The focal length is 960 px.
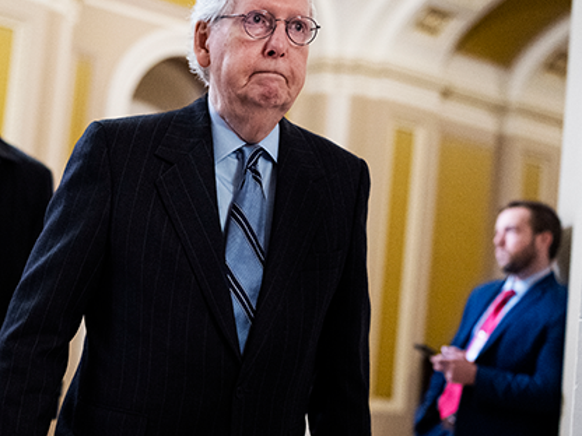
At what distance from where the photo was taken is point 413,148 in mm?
9459

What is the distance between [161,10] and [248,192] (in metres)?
7.05

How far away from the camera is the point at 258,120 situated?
1715 millimetres

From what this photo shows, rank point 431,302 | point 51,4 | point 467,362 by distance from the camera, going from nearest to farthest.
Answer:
point 467,362
point 51,4
point 431,302

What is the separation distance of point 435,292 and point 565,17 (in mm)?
3009

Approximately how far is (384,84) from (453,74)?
3.40 feet

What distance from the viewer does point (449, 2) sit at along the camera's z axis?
8.96m

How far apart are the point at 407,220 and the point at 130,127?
25.8ft

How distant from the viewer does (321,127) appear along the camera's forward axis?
9100 mm

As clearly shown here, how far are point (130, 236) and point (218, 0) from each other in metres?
0.45

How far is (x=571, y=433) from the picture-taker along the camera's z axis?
6.57 feet

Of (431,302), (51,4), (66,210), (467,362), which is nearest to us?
(66,210)

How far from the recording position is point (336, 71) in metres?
9.06

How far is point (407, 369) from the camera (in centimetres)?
927

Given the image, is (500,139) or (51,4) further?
(500,139)

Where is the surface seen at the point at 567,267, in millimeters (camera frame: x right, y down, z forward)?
(988, 179, 3494)

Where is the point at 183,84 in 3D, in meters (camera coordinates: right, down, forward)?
(-1.14, -1.42, 10.24)

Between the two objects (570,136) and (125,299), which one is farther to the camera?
(570,136)

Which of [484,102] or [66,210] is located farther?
[484,102]

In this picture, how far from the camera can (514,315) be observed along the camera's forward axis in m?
3.45

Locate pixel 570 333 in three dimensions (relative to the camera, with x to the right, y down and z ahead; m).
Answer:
(0.88, 0.37, 3.07)

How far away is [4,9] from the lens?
6890 mm

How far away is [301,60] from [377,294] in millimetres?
7488
